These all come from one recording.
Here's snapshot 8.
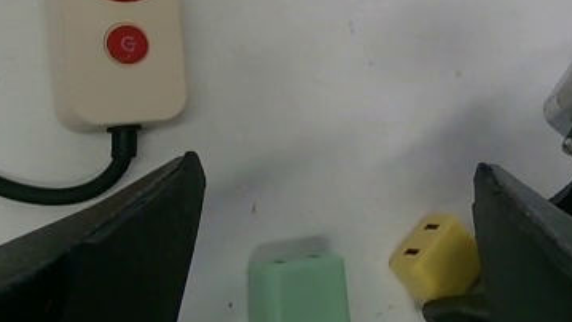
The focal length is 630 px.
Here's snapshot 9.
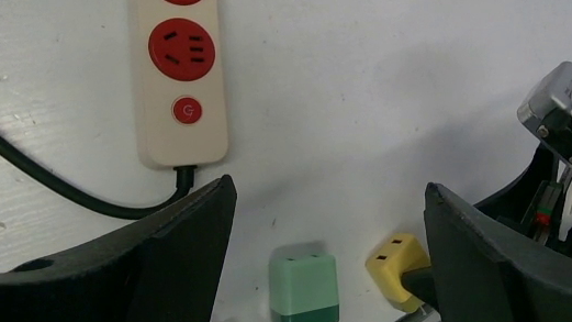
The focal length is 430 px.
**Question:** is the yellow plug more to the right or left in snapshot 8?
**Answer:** Right.

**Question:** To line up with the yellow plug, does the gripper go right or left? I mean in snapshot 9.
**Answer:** Right.

